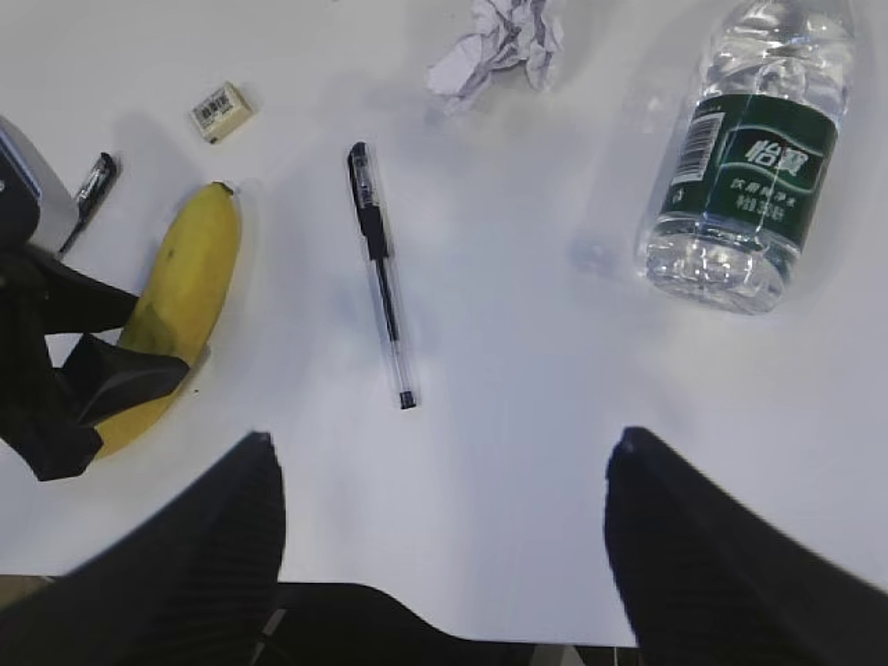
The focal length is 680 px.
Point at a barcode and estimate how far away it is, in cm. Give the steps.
Position in the image: (704, 131)
Opposite edges: (686, 182), (709, 115)
Span in the image = sqrt((709 - 686)^2 + (182 - 115)^2) = 71 px
Real span ≈ 3.1 cm
Depth = focal length * real span / span in the image = 680 * 3.1 / 71 = 29.7 cm
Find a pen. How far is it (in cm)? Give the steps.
Position in the image: (368, 208)
Opposite edges: (354, 146), (411, 407)
Span in the image = sqrt((411 - 354)^2 + (407 - 146)^2) = 267 px
Real span ≈ 14.8 cm
Depth = focal length * real span / span in the image = 680 * 14.8 / 267 = 37.7 cm
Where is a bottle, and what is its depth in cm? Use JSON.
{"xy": [723, 249], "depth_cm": 27.9}
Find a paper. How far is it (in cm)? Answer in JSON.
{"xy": [516, 31], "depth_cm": 33.3}
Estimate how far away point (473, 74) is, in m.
0.328
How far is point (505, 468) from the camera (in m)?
0.345
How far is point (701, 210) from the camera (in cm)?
28.5
